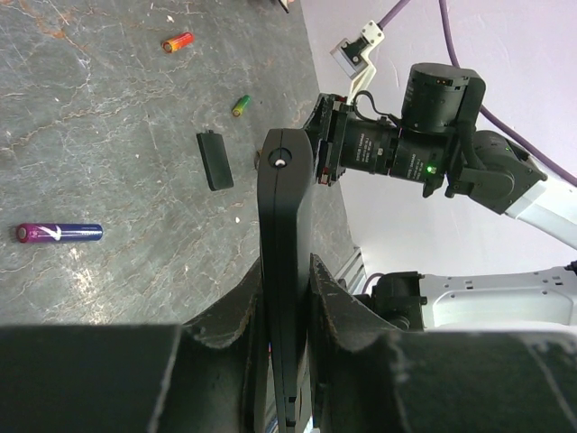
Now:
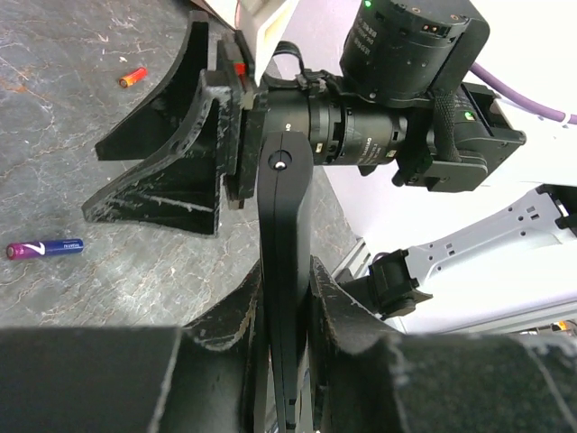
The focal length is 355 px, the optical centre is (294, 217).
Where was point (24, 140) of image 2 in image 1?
[55, 97]
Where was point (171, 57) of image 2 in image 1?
[218, 26]
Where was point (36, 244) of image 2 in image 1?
[52, 227]
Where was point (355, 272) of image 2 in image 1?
[349, 282]
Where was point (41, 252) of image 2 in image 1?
[57, 237]
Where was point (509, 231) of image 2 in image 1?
[532, 287]
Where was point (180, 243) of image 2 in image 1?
[198, 237]
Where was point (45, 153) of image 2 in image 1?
[75, 117]
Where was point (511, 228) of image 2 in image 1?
[534, 285]
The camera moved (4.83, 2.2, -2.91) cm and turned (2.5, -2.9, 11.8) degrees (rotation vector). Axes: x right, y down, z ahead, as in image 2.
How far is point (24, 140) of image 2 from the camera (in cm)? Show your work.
Match in image 1: (55, 97)
Lens distortion: small
Corrected for the turn = (55, 97) rotated by (-2.5, 2.9, -11.8) degrees = (66, 165)
Shift in x = 66 - 24 = 42 px
Pixels from centre = 66 - 294 = -228 px
Depth = (focal length · move right - pixels from centre · move ahead) / shift = (355 · 4.83 - (-228) · (-2.91)) / 42 = (1714.65 - 663.48) / 42 = 1051.17 / 42 = 25.0 cm
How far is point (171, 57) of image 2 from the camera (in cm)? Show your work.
Match in image 1: (218, 26)
Lens distortion: small
Corrected for the turn = (218, 26) rotated by (-2.5, 2.9, -11.8) degrees = (203, 64)
Shift in x = 203 - 171 = 32 px
Pixels from centre = 203 - 294 = -91 px
Depth = (focal length · move right - pixels from centre · move ahead) / shift = (355 · 4.83 - (-91) · (-2.91)) / 32 = (1714.65 - 264.81) / 32 = 1449.84 / 32 = 45.3 cm
